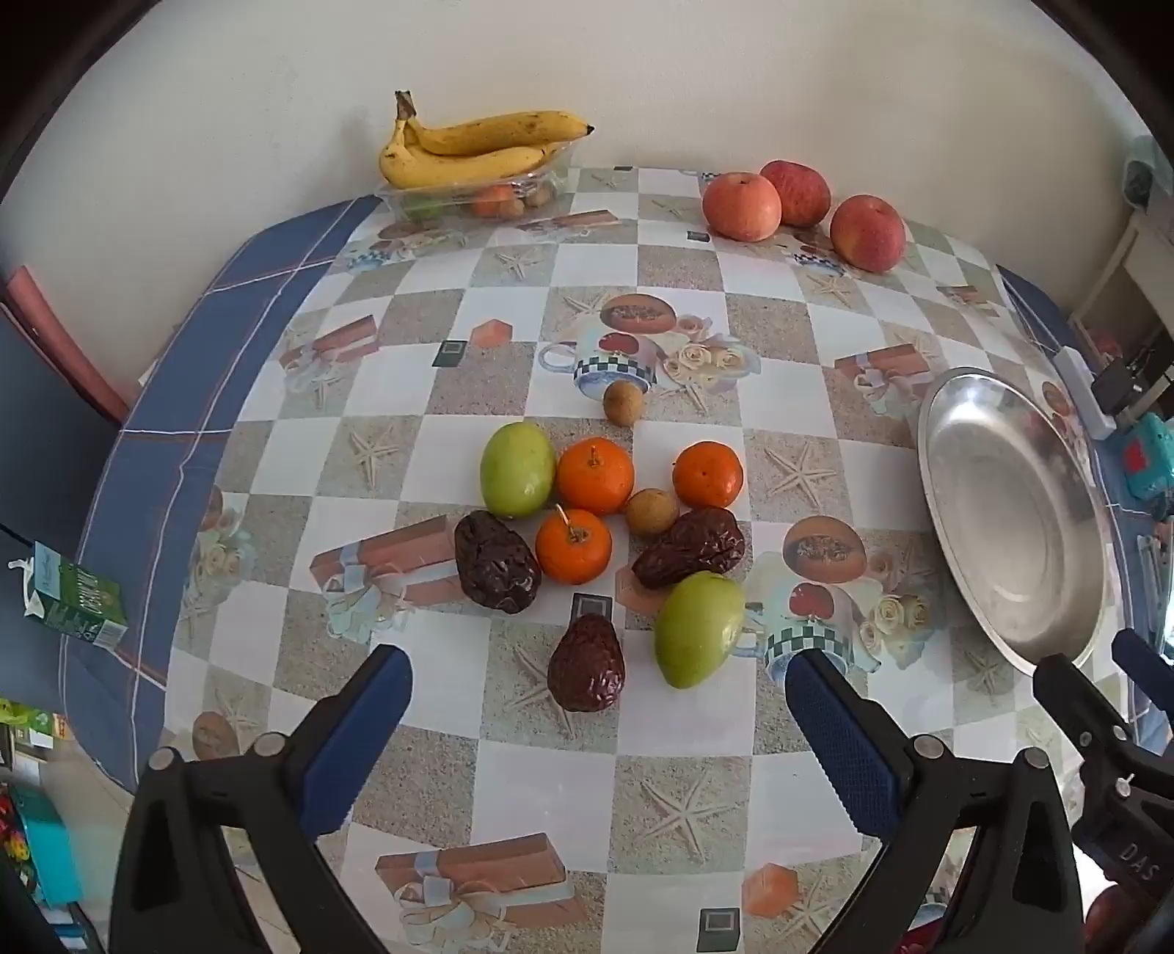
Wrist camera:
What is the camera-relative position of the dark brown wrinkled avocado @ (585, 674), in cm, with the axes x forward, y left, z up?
(18.0, 0.4, -6.6)
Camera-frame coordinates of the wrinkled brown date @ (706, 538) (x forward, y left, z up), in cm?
(20.1, -5.1, -1.0)
